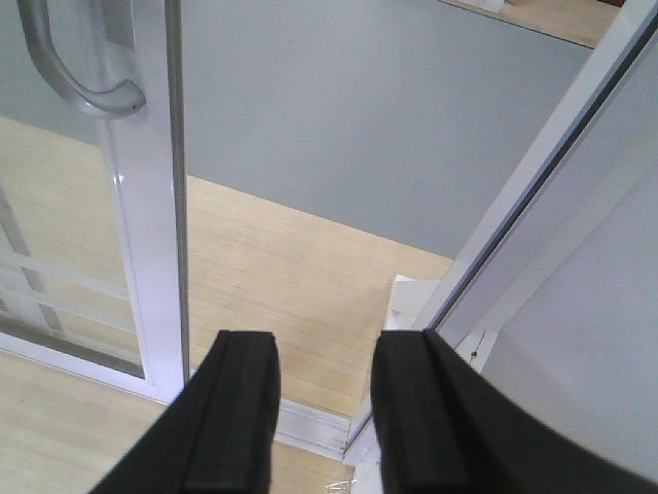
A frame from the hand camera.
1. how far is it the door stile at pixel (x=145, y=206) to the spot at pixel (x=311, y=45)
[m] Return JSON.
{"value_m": 1.5}
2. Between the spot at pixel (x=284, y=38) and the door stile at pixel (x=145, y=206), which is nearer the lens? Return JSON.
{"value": "door stile at pixel (x=145, y=206)"}
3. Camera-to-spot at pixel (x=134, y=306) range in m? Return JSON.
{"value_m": 0.7}
